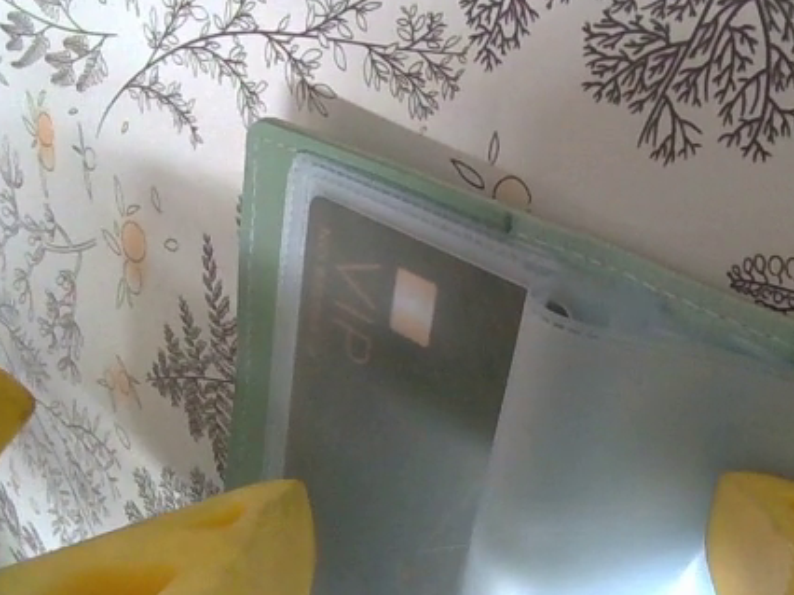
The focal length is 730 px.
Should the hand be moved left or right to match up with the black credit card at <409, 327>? Left.
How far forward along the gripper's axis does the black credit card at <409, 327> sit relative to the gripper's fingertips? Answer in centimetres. Around 3.0 cm.
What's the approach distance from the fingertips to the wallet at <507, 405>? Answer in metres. Around 0.013 m.
